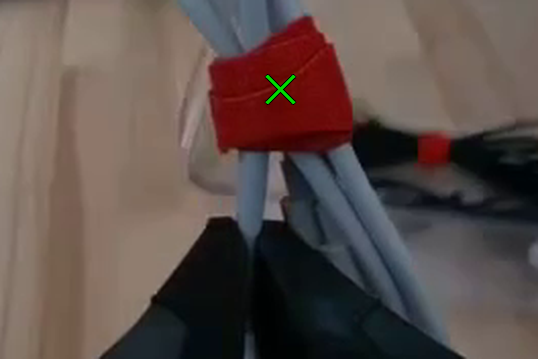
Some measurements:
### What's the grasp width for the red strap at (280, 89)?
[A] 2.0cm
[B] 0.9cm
[A] 2.0cm

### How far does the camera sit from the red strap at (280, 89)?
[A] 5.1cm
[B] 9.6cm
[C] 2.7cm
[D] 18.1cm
[B] 9.6cm

